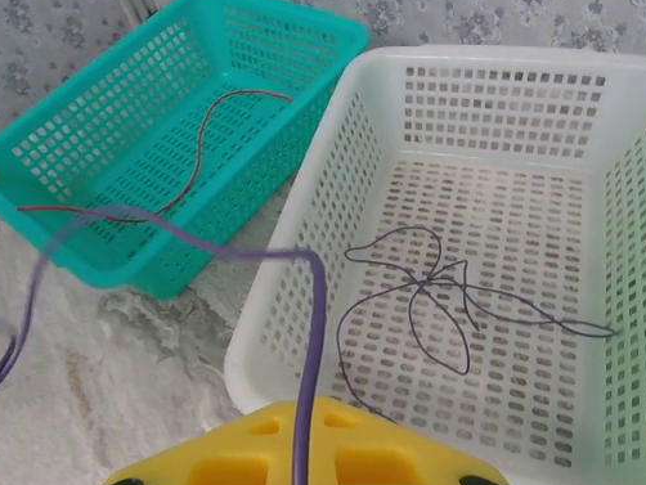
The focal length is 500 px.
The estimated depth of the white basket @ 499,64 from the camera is 43.4 cm.
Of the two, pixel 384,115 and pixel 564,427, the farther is pixel 384,115.
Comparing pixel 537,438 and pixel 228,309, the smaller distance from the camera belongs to pixel 537,438.
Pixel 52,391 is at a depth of 43.2 cm.
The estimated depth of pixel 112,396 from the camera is 42.0 cm.
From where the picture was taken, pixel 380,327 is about 41.6 cm away.
